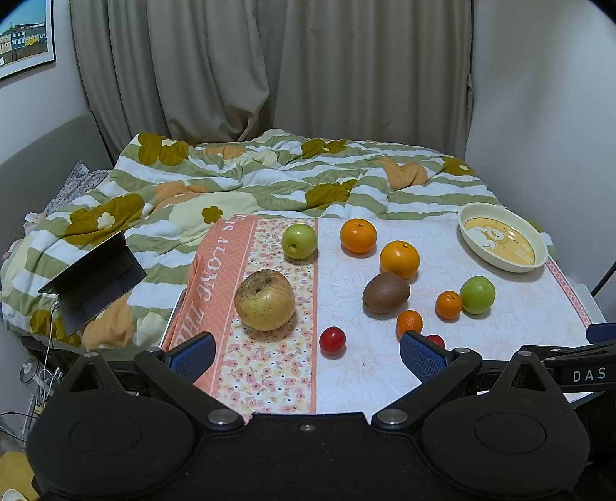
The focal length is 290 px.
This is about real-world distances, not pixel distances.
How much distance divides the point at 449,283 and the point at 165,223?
78.5cm

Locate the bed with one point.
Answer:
(231, 185)

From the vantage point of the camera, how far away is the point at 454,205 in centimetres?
90.9

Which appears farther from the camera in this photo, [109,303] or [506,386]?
[109,303]

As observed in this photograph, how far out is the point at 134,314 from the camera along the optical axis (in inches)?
24.48

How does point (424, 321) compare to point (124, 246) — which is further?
point (124, 246)

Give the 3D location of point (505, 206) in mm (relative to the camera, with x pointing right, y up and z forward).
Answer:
(909, 288, 1079)

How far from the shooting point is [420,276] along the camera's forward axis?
410 millimetres

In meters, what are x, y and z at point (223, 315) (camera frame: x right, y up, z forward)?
(-0.110, -0.061, 0.365)

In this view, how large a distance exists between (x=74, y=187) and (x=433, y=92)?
1.878 m

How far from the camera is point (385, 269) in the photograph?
397mm

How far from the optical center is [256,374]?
30.4cm

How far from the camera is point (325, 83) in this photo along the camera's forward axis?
127.2cm

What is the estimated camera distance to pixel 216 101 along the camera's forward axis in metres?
1.232

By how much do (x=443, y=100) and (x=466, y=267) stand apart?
4.462 ft

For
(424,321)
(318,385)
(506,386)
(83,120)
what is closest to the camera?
(506,386)

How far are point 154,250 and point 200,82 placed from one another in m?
0.942

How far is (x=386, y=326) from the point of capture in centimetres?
34.8
